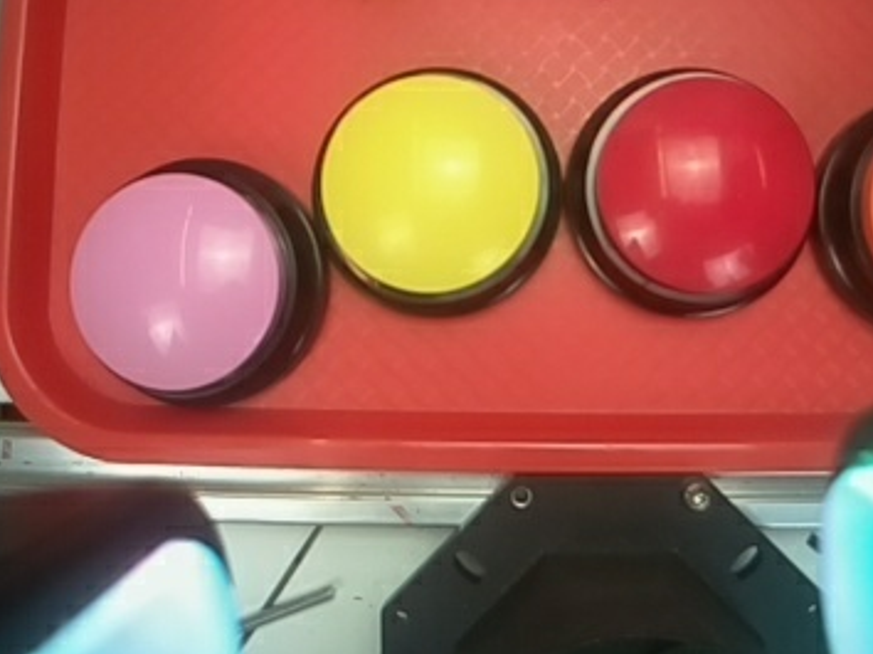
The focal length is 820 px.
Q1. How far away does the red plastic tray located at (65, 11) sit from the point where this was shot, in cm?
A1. Roughly 29.7 centimetres from the viewpoint.

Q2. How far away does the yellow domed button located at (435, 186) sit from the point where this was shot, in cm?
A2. Roughly 26.1 centimetres from the viewpoint.

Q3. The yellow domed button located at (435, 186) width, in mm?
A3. Maybe 79 millimetres.

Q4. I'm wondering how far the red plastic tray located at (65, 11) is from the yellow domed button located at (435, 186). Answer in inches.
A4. 6.5 inches

